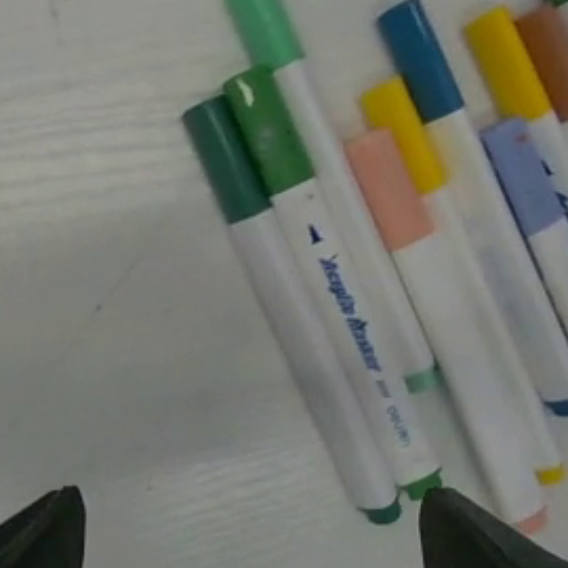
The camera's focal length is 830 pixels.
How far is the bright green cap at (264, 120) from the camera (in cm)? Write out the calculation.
Actual size ≈ 3.1 cm
Opposite edges: (243, 71), (293, 185)
Size in the image = √((293 − 243)² + (185 − 71)²) = 124 px
Distance = focal length × actual size ÷ size in the image = 830 × 3.1 ÷ 124 = 20.8 cm
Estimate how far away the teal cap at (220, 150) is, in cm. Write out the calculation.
Actual size ≈ 3.0 cm
Opposite edges: (201, 104), (249, 216)
Size in the image = √((249 − 201)² + (216 − 104)²) = 122 px
Distance = focal length × actual size ÷ size in the image = 830 × 3.0 ÷ 122 = 20.4 cm
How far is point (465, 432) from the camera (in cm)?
24.0
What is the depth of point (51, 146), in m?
0.208
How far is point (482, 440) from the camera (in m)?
0.235
